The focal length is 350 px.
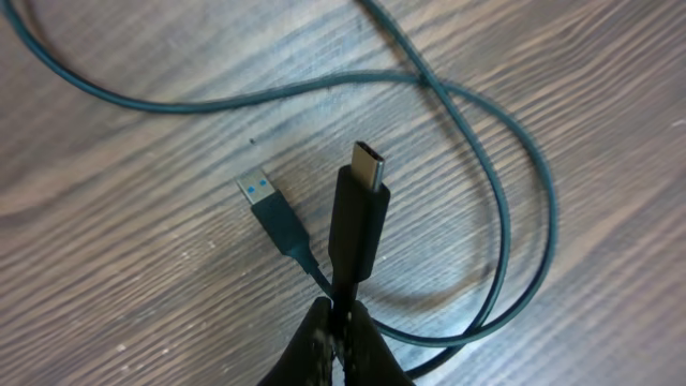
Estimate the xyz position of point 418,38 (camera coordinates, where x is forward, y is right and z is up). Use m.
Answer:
(0.155, 0.033, 0.069)

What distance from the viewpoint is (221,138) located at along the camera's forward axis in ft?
0.503

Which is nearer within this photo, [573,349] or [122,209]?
[122,209]

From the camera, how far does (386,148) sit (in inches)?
6.27

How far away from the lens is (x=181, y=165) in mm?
153

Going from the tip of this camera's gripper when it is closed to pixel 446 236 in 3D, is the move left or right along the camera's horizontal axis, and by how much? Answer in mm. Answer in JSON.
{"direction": "right", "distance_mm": 50}

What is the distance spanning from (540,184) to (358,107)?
0.095m

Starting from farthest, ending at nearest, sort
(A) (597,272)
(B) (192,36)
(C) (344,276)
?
(A) (597,272), (B) (192,36), (C) (344,276)

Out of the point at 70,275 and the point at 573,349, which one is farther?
the point at 573,349

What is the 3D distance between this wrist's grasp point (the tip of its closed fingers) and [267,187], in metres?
0.079

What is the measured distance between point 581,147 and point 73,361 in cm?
26.0

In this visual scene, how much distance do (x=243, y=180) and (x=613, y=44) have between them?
18.3 cm

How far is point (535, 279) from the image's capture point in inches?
6.79

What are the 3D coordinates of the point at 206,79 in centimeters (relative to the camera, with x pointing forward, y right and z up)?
(15.0, -6.0, 4.9)

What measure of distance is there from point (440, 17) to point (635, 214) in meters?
0.138

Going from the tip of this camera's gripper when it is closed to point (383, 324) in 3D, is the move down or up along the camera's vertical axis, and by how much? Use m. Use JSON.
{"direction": "down", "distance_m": 0.030}

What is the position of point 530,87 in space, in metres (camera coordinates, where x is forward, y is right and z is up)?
(0.161, 0.087, 0.049)

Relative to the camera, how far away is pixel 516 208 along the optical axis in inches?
6.60

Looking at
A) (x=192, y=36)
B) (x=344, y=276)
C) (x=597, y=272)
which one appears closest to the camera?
(x=344, y=276)

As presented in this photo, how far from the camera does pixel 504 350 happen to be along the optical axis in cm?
17.7

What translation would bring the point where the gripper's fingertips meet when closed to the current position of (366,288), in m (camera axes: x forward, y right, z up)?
(0.071, 0.011, -0.012)

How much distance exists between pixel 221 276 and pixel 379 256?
0.074 meters

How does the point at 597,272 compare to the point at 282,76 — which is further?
the point at 597,272

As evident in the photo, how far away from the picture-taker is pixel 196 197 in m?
0.155

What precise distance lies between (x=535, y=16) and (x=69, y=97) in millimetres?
209

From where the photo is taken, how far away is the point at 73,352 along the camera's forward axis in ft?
0.523

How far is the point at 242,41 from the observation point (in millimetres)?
149
